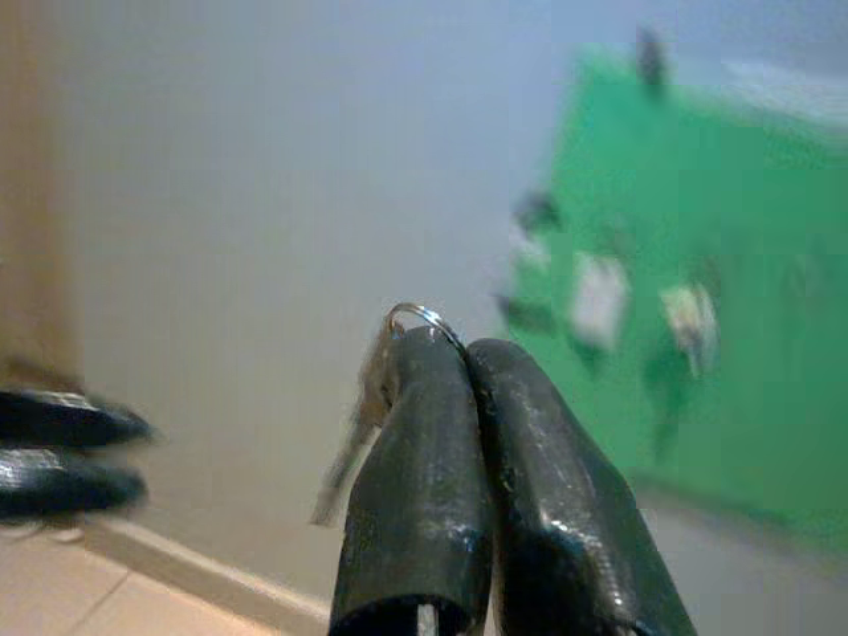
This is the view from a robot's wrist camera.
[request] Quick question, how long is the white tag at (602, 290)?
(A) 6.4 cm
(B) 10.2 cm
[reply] B
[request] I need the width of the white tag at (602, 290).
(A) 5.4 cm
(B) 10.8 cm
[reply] A
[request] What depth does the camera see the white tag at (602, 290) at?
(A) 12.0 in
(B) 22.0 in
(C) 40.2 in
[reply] B
